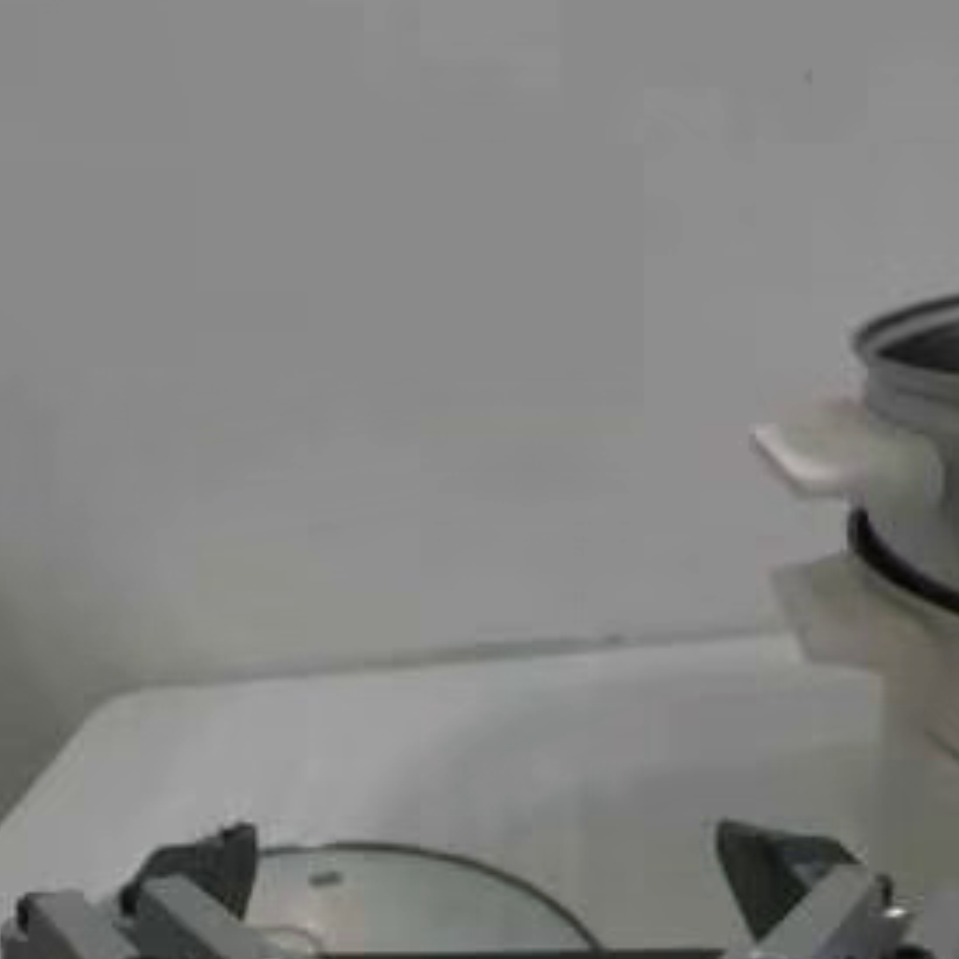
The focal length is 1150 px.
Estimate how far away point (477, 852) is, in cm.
53.7
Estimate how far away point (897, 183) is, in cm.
64.4
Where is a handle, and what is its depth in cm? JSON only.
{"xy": [845, 456], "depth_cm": 36.5}
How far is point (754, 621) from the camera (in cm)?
73.9
